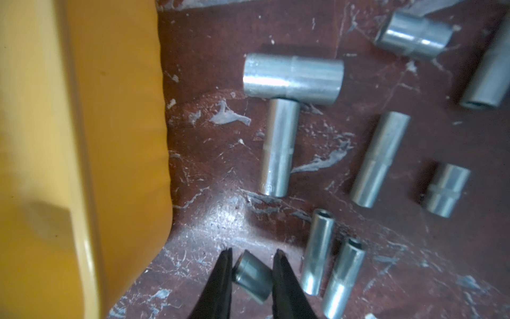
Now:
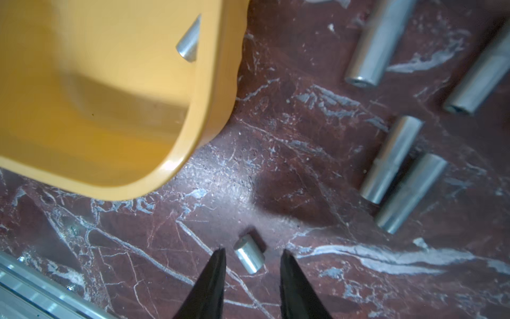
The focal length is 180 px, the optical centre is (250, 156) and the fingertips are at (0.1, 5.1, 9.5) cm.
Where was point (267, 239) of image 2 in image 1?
out of view
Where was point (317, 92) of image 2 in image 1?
[243, 194]
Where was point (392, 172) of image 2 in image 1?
[321, 265]
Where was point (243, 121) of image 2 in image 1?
[187, 226]
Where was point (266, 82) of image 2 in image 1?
[198, 190]
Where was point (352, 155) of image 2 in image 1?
[288, 245]
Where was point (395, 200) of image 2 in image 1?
[331, 288]
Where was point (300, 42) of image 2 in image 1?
[219, 156]
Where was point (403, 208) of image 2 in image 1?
[339, 296]
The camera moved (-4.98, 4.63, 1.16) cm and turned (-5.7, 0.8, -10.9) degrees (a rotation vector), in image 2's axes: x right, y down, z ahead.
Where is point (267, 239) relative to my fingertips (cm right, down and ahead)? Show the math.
In image 1: out of view, so can't triangulate
Depth ≈ 13.6 cm
Right of the camera ≈ 1.3 cm
Down from the camera ≈ 5.9 cm
Offset = (right, down, depth) - fingertips = (1.3, 5.9, 13.6) - (0.1, 5.1, 9.5) = (1.2, 0.8, 4.1) cm
Between the fingers? no
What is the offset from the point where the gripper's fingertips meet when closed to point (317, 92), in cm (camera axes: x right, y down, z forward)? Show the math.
In image 1: (243, 194)
Lens distortion: small
Without the rotation = (243, 194) rotated by (5.7, -0.8, 10.9) degrees = (235, 174)
Disparity in x = 235 - 317 = -82 px
Pixels from centre = 235 - 250 = -15 px
Depth = (focal length × move right - pixels from centre × move ahead) / disparity = (180 × (-4.98) - (-15) × 1.16) / (-82) = (-896.4 - (-17.4)) / (-82) = -879 / (-82) = 10.7 cm
Right of the camera ≈ 4.0 cm
Down from the camera ≈ -3.6 cm
Offset = (right, down, depth) - fingertips = (4.0, -3.6, 10.7) - (0.1, 5.1, 9.5) = (3.9, -8.7, 1.2) cm
Between the fingers? no
